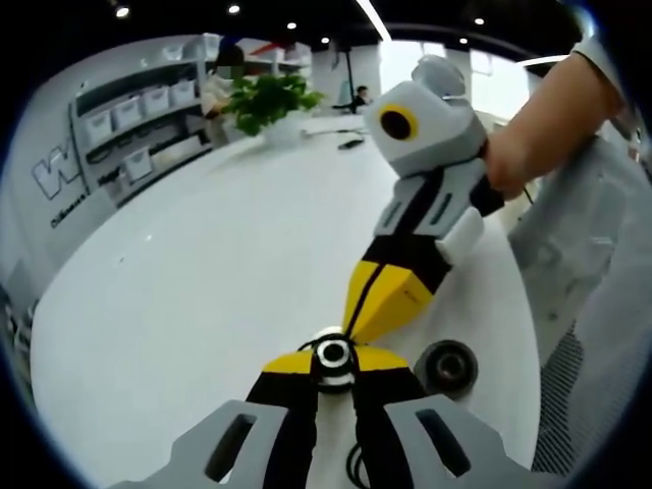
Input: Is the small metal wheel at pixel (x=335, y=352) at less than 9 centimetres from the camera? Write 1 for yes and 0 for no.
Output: 0
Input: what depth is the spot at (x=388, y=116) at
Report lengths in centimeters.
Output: ~12.2 centimetres
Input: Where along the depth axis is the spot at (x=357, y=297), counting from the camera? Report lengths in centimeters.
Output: ~12.8 centimetres
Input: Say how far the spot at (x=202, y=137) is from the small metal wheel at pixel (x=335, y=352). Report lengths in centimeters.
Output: ~289.5 centimetres
